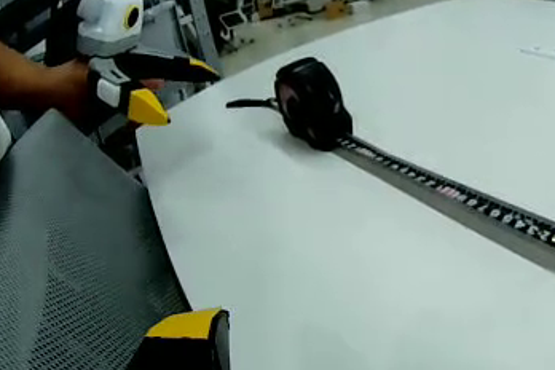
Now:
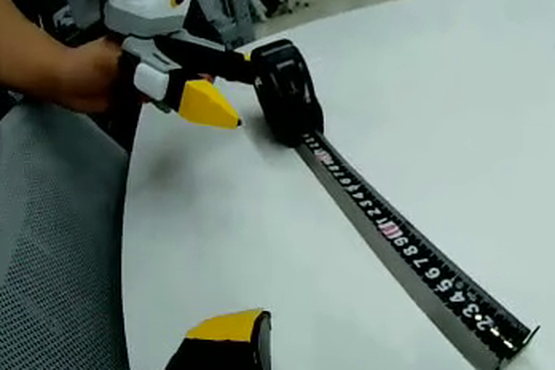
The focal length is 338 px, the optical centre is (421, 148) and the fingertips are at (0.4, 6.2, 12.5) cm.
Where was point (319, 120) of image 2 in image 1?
[349, 124]
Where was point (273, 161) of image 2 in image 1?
[310, 165]
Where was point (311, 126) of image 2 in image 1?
[342, 131]
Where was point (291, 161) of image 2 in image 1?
[329, 163]
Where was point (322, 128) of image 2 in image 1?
[352, 131]
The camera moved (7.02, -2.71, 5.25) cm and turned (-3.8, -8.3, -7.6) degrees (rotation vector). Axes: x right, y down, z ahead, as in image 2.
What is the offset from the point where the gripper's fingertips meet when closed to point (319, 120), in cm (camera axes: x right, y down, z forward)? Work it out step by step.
In image 1: (349, 124)
Lens distortion: small
Without the rotation = (349, 124) rotated by (3.8, 8.3, 7.6) degrees = (404, 96)
Disparity in x = 404 - 319 = 85 px
Pixels from centre = 404 - 421 = -17 px
Depth = (focal length · move right - pixels from centre · move ahead) / disparity = (338 · 7.02 - (-17) · 5.25) / 85 = (2372.76 - (-89.25)) / 85 = 2462.01 / 85 = 29.0 cm
Right of the camera ≈ -9.0 cm
Down from the camera ≈ -2.4 cm
From the fingertips = (right, down, depth) - fingertips = (-9.0, -2.4, 29.0) - (0.4, 6.2, 12.5) = (-9.4, -8.6, 16.5) cm
Is that point where the fingertips would close? no
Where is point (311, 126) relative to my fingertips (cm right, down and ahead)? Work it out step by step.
In image 1: (342, 131)
Lens distortion: small
Without the rotation = (342, 131) rotated by (3.8, 8.3, 7.6) degrees = (396, 102)
Disparity in x = 396 - 311 = 85 px
Pixels from centre = 396 - 421 = -25 px
Depth = (focal length · move right - pixels from centre · move ahead) / disparity = (338 · 7.02 - (-25) · 5.25) / 85 = (2372.76 - (-131.25)) / 85 = 2504.01 / 85 = 29.5 cm
Right of the camera ≈ -9.9 cm
Down from the camera ≈ -1.9 cm
From the fingertips = (right, down, depth) - fingertips = (-9.9, -1.9, 29.5) - (0.4, 6.2, 12.5) = (-10.3, -8.1, 17.0) cm
Is that point where the fingertips would close? no
